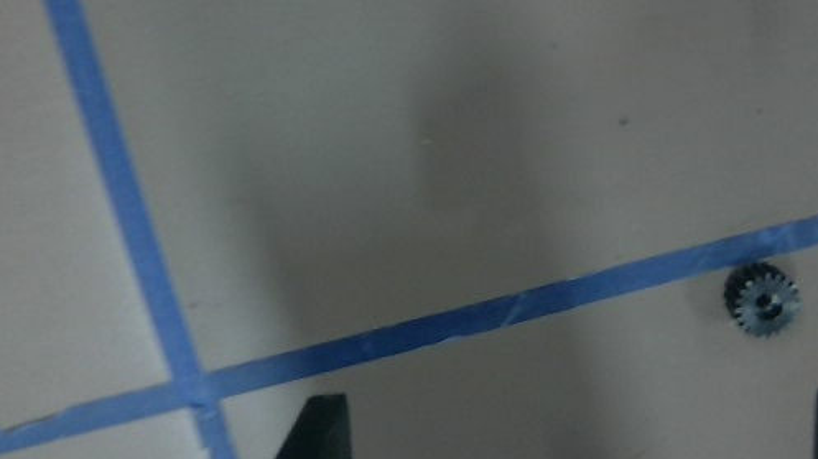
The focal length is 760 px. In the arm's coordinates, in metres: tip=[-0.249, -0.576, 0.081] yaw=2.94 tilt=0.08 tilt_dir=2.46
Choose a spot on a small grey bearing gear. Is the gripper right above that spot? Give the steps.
Small grey bearing gear: at (764, 303)
Spot straight below the gripper: (539, 274)
Gap right in the image ~ 0.071 m
Gap up in the image ~ -0.010 m
Image right, in the arm's axes = (cos(yaw), sin(yaw)) = (cos(2.94), sin(2.94)) = (-0.980, 0.200)
Image up, in the arm's axes = (-sin(yaw), cos(yaw)) = (-0.200, -0.980)
Move = gap right * image right + gap up * image up = 0.071 * (-0.980, 0.200) + (-0.010) * (-0.200, -0.980) = (-0.068, 0.024) m
Target = tip + move = (-0.249, -0.576) + (-0.068, 0.024) = (-0.317, -0.552) m
Distance to move = sqrt((-0.068)**2 + 0.024**2) = 0.072 m
Lined up (within 0.02 m)? 0.072 >= 0.02, so no
